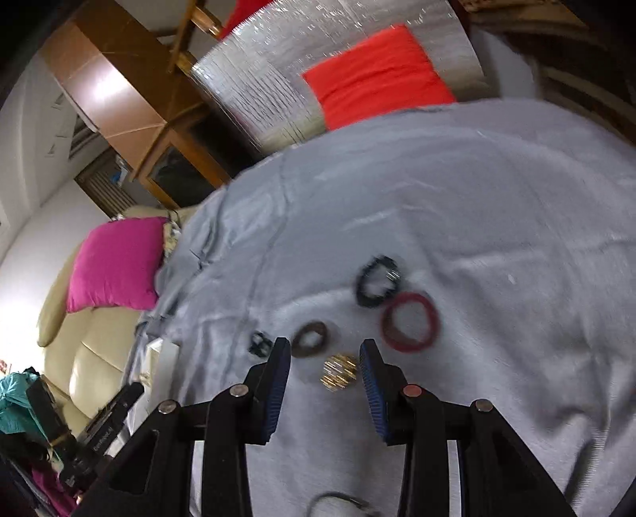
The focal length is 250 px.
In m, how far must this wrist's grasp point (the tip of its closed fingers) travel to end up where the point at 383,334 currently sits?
0.100

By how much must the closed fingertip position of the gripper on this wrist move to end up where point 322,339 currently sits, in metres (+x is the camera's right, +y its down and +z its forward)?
(0.000, 0.024, 0.117)

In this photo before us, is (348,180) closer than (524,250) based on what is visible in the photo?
No

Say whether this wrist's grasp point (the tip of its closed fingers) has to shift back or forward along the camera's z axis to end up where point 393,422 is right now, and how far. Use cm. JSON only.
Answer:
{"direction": "back", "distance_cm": 6.4}

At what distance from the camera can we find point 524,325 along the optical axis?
137 mm

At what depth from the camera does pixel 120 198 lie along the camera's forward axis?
3.169 metres

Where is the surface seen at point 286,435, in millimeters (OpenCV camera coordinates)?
(-34, 151, 202)

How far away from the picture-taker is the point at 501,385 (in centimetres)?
12.5

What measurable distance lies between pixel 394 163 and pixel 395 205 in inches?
5.20

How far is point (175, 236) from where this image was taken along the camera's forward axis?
717 millimetres

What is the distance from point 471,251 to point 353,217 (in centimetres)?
19.1

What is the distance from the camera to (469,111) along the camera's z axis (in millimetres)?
358

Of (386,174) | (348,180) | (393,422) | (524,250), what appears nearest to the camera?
(393,422)

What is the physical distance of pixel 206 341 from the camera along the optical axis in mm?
379

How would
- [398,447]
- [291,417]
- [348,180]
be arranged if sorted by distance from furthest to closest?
[348,180] > [291,417] > [398,447]

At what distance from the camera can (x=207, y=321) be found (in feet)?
1.377

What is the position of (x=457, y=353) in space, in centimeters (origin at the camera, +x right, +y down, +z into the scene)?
(10.4, 5.6, 16.1)

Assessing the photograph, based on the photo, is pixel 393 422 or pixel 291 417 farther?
pixel 291 417

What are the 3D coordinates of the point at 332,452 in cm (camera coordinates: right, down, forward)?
(0.9, 14.5, 16.9)

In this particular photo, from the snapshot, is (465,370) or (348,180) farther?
(348,180)

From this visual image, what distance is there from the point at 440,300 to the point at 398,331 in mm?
46

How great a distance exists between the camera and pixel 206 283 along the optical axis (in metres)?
0.528

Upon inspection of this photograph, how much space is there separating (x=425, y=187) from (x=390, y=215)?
6.8 cm

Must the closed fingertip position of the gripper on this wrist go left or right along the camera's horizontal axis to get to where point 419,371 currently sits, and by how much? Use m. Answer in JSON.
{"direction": "right", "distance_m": 0.076}

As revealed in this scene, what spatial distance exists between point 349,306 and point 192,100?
1092 mm

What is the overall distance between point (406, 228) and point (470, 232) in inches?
3.11

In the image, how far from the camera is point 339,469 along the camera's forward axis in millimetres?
156
